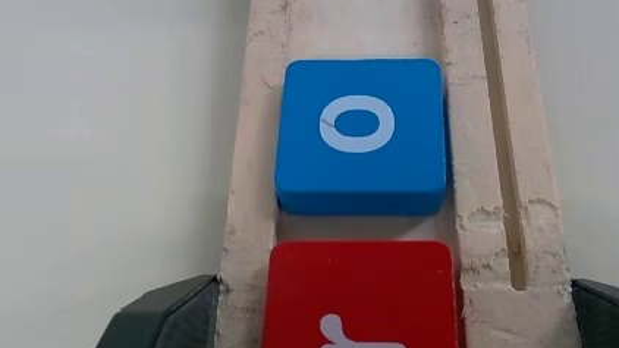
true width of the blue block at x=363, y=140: 0.030 meters
